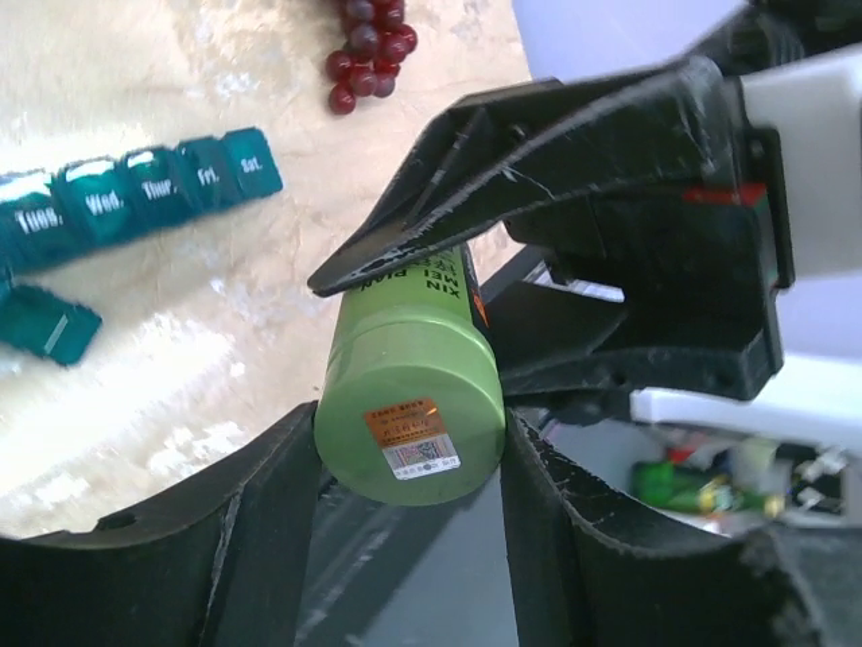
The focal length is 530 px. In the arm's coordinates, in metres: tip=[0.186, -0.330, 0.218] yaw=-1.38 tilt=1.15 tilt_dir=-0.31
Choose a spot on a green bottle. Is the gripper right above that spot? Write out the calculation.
Green bottle: pixel (411, 414)
Where the gripper would land: (410, 414)
Offset right in the image ≈ -0.014 m
Offset up in the image ≈ 0.002 m
Image right, in the arm's axes = (cos(yaw), sin(yaw)) = (cos(-1.38), sin(-1.38)) = (0.190, -0.982)
Image up, in the arm's axes = (-sin(yaw), cos(yaw)) = (0.982, 0.190)
Move = offset right · image right + offset up · image up = -0.014 · (0.190, -0.982) + 0.002 · (0.982, 0.190) = (-0.001, 0.014) m
New position = tip + move = (0.186, -0.330) + (-0.001, 0.014) = (0.185, -0.316) m
Distance to move = √((-0.001)² + 0.014²) = 0.014 m
Lined up (within 0.02 m)? 0.014 < 0.02, so yes
